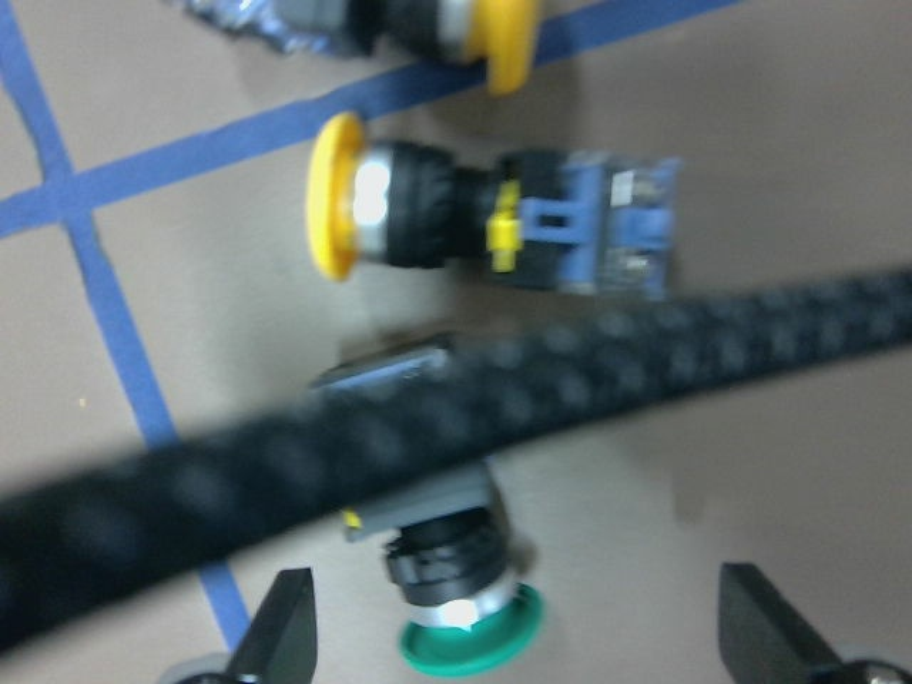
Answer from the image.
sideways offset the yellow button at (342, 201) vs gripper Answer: left 0.038 m
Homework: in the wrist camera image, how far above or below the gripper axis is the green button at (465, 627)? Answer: down 0.016 m
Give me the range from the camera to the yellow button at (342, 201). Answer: 0.146 m
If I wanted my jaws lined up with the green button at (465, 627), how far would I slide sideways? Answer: left 0.011 m
